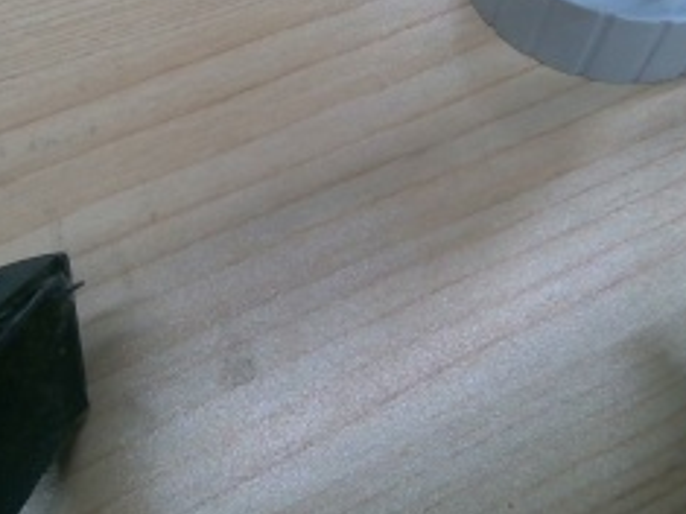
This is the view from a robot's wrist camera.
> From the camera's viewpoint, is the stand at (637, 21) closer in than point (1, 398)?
No.
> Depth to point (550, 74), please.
Depth: 0.120m.
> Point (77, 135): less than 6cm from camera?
No.
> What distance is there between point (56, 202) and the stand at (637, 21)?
That's roughly 0.104m.
